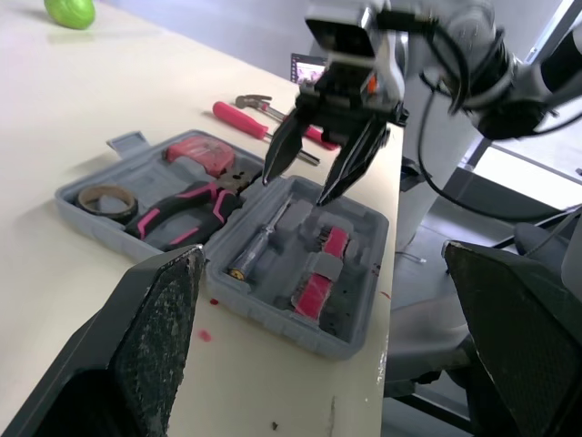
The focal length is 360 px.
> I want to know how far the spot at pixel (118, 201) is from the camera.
Approximately 27.1 cm
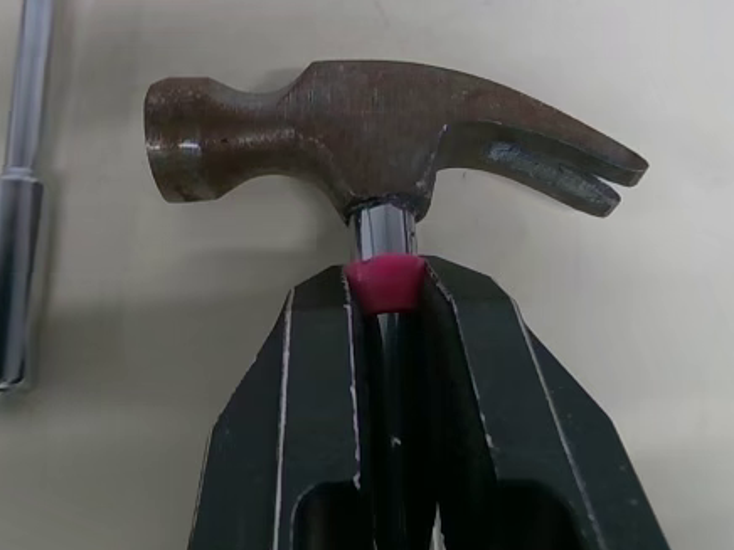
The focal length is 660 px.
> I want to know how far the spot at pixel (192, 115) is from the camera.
Approximately 9.6 cm
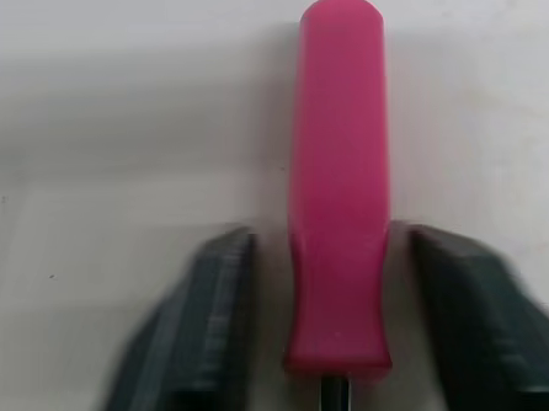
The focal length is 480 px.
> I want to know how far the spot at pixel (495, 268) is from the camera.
Approximately 7.5 cm
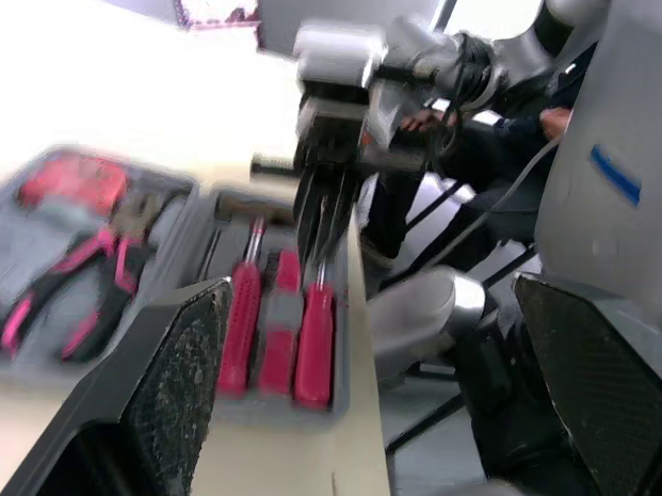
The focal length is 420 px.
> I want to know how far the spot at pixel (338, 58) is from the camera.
Approximately 20.9 cm
